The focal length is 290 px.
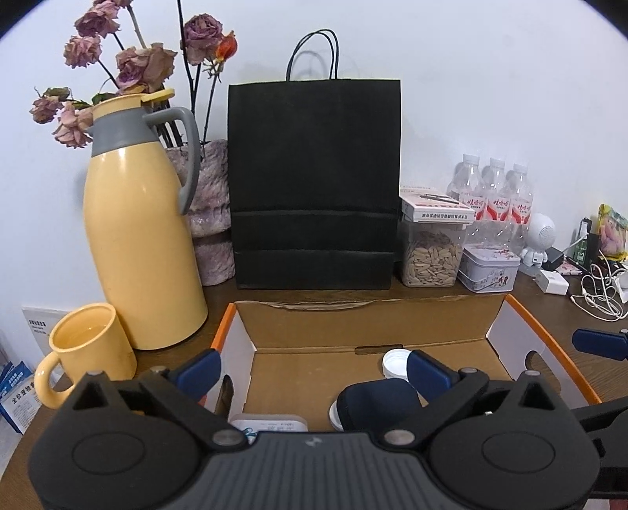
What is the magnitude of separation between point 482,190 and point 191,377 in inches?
21.75

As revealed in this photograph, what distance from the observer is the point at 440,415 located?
68mm

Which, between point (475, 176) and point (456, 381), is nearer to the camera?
point (456, 381)

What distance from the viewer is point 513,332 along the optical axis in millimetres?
283

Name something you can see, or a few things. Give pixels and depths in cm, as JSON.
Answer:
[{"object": "mug", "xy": [88, 353], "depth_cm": 22.7}, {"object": "white labelled pack", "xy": [269, 424], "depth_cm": 19.9}]

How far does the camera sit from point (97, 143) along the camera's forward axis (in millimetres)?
235

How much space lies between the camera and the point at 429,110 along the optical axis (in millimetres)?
433

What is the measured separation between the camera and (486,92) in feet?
1.312

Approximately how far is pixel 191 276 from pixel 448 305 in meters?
0.316

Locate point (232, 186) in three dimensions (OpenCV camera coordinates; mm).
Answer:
(-122, -144, 408)

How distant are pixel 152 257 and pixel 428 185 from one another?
0.477 m

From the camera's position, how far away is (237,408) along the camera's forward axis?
0.803ft

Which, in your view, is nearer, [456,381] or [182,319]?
[456,381]

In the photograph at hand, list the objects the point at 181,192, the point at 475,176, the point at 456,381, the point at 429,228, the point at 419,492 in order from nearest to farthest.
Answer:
1. the point at 419,492
2. the point at 456,381
3. the point at 181,192
4. the point at 429,228
5. the point at 475,176

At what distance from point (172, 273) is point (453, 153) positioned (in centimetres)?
51.5

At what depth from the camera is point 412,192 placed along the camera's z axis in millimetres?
446

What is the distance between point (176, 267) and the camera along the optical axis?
324 mm

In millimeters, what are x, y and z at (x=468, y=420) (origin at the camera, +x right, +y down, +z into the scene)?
(40, 35, 61)
